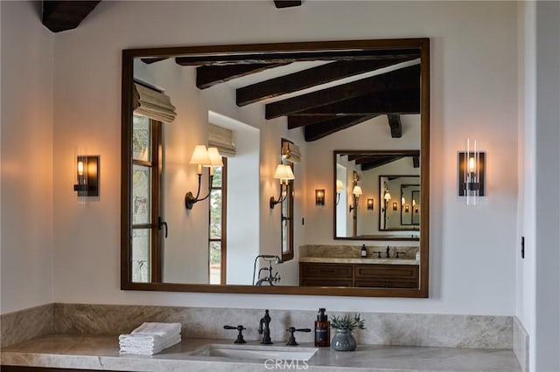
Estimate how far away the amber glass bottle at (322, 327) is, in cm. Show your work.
Endpoints: (322, 307), (322, 347)
Physical size: about 17.7 cm
Size in the image = 347 - 307 = 40 px
Focal length: about 700 px
Distance = focal length * physical size / size in the image = 700 * 17.7 / 40 = 309.8 cm
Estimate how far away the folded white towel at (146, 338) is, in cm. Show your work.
Endpoints: (118, 338), (181, 338)
Physical size: about 27.2 cm
Size in the image = 181 - 118 = 63 px
Distance = focal length * physical size / size in the image = 700 * 27.2 / 63 = 302.2 cm
